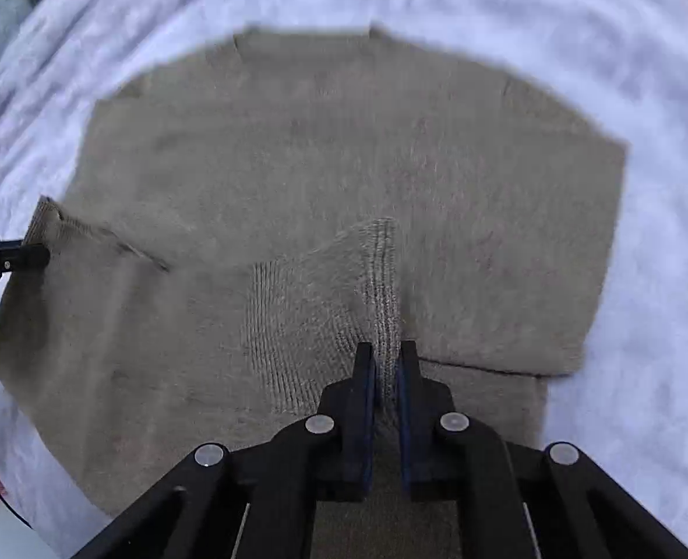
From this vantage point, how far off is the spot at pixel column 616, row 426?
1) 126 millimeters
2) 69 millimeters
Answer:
1
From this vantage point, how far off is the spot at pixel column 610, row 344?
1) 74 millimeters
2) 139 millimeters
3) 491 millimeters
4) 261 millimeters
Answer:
2
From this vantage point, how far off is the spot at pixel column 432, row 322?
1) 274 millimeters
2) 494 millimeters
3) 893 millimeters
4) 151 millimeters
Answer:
4
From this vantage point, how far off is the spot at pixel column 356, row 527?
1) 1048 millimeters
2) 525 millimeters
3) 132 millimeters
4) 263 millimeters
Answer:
3
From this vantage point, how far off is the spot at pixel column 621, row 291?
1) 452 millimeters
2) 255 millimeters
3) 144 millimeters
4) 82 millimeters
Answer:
3
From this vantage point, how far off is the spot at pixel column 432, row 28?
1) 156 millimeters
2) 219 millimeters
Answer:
2
